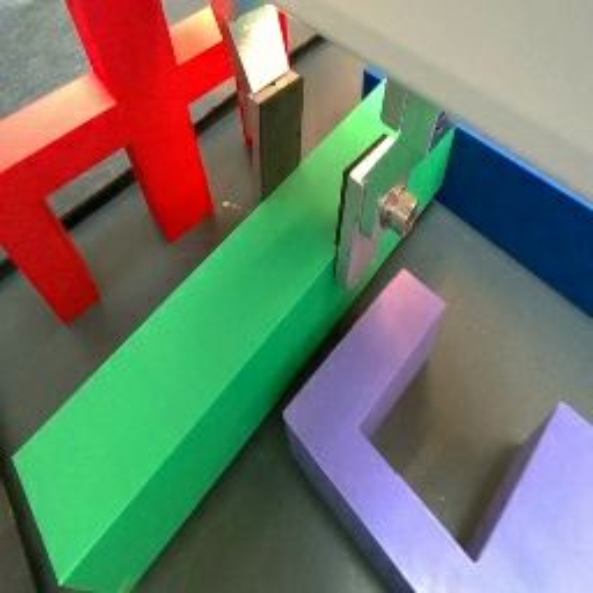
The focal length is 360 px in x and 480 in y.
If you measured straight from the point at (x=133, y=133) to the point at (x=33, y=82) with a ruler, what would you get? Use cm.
9.6 centimetres

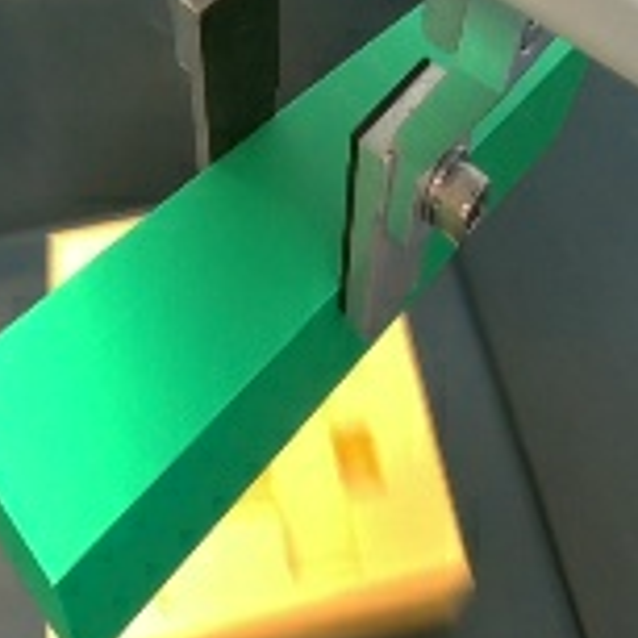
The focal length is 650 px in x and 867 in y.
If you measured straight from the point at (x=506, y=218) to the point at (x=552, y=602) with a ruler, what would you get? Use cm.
20.8 centimetres

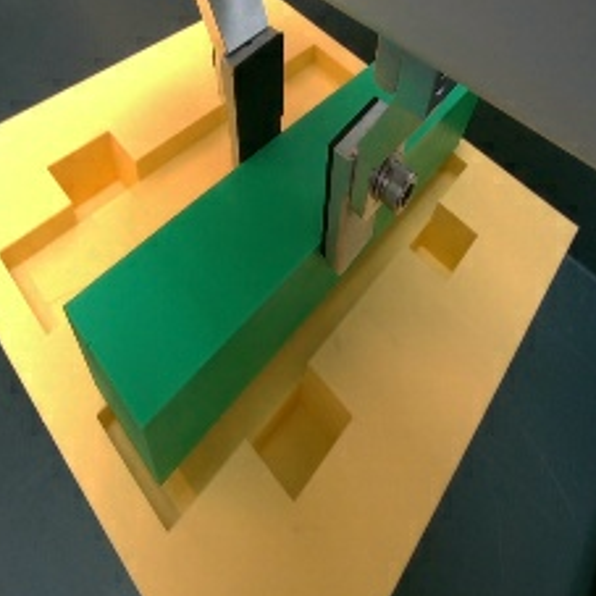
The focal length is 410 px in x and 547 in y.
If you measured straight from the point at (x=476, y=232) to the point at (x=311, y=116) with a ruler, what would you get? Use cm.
10.0 centimetres

